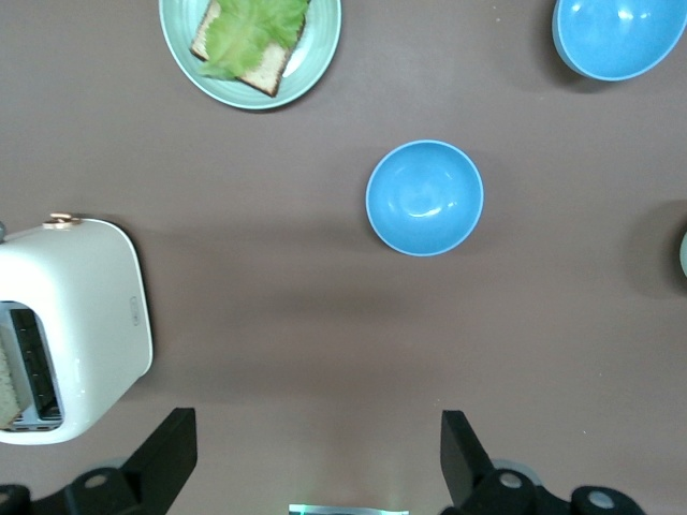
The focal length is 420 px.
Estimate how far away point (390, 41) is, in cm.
47.9
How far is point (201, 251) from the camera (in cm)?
55.2
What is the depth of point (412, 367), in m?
0.59
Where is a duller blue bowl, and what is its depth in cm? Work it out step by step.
Pixel: (424, 196)
Edges: (365, 198), (484, 198)
Size in pixels = 484 - 365 = 119 px
True size ~ 13.6 cm
Distance from the camera = focal length * true size / size in pixels = 420 * 13.6 / 119 = 48.0 cm
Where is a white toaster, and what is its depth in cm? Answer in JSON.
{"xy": [81, 322], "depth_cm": 42.5}
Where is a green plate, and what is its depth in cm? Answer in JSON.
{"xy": [322, 54], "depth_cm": 47.3}
